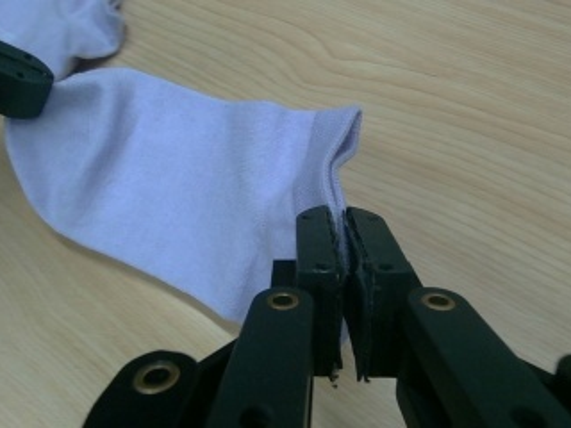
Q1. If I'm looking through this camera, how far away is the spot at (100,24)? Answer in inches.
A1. The camera is 10.3 inches from the spot at (100,24).

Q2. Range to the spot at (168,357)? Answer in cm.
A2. Close to 5.9 centimetres.

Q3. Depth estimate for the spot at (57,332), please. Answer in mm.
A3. The spot at (57,332) sits about 168 millimetres away.

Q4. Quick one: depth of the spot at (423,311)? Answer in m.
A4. About 0.067 metres.

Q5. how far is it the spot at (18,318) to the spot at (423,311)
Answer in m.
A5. ~0.180 metres

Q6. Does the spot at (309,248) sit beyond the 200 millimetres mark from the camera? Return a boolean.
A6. False

